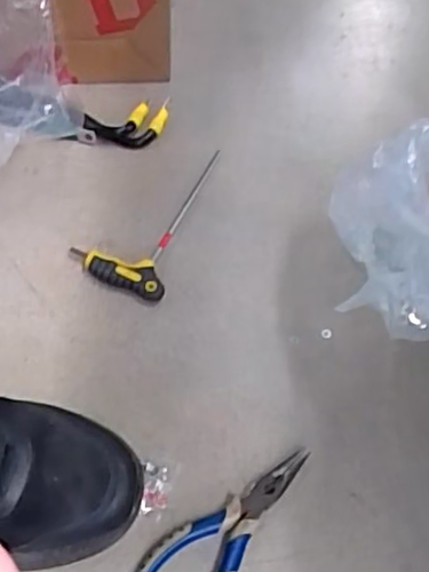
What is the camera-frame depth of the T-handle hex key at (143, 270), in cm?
62.7
